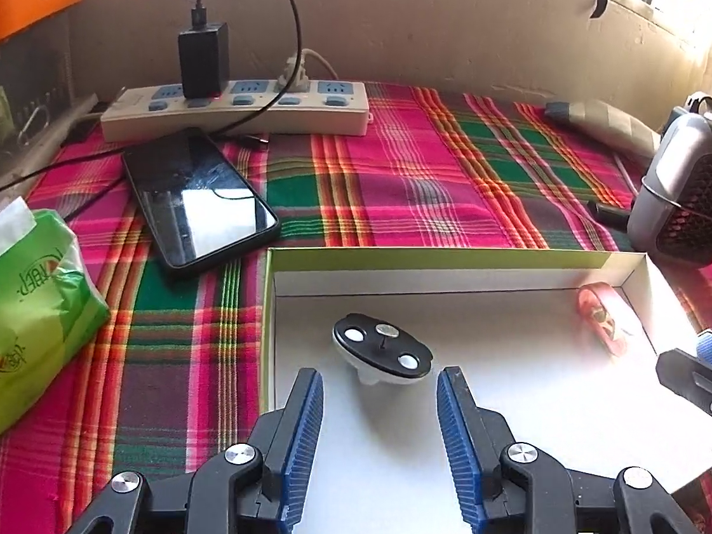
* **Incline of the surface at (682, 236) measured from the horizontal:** 88 degrees
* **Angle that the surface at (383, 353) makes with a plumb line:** 68 degrees
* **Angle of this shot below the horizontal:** 47 degrees
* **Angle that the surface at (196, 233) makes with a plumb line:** 89 degrees
